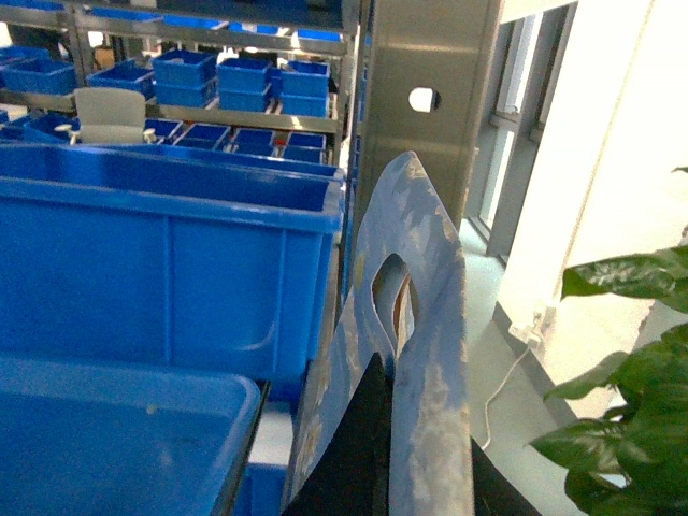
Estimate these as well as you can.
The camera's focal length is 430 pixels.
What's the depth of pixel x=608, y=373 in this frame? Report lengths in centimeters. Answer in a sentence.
Measured from the camera, pixel x=608, y=373 is 90.6cm away.
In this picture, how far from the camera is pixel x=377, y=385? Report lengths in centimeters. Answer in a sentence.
Looking through the camera, pixel x=377, y=385 is about 8.3cm away.
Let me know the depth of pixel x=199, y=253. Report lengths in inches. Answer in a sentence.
Pixel x=199, y=253 appears at a camera distance of 14.5in.
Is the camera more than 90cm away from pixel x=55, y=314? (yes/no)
No.
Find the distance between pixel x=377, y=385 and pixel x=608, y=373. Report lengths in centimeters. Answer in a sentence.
A string stretched from pixel x=377, y=385 to pixel x=608, y=373 would measure 100.2cm.
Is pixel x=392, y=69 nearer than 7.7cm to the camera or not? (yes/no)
No.
